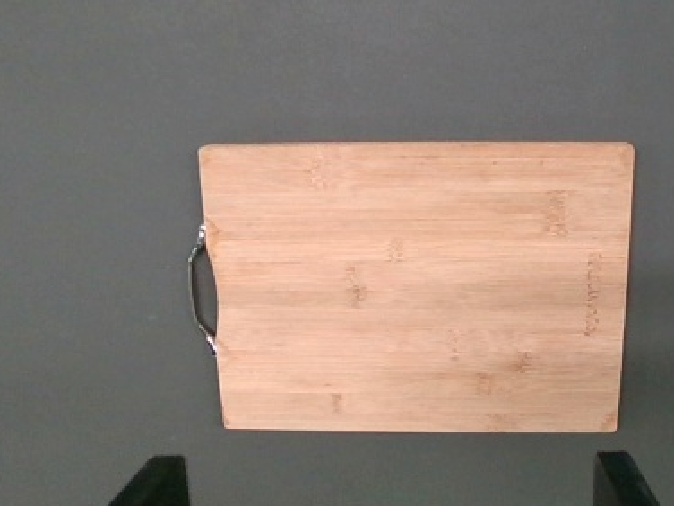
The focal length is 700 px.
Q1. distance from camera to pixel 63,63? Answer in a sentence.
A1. The z-distance from the camera to pixel 63,63 is 0.561 metres.

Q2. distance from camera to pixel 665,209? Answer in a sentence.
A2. The z-distance from the camera to pixel 665,209 is 0.509 metres.

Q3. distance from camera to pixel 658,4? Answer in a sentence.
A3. The z-distance from the camera to pixel 658,4 is 0.475 metres.

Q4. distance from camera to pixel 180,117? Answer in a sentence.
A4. The z-distance from the camera to pixel 180,117 is 0.556 metres.

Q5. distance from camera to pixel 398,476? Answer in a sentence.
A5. The z-distance from the camera to pixel 398,476 is 0.604 metres.

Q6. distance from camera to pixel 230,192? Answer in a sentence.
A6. The z-distance from the camera to pixel 230,192 is 0.555 metres.

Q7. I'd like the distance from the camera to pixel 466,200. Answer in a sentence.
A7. As far as I can tell, pixel 466,200 is 0.524 metres from the camera.

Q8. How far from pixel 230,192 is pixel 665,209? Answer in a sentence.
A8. A string stretched from pixel 665,209 to pixel 230,192 would measure 0.339 metres.

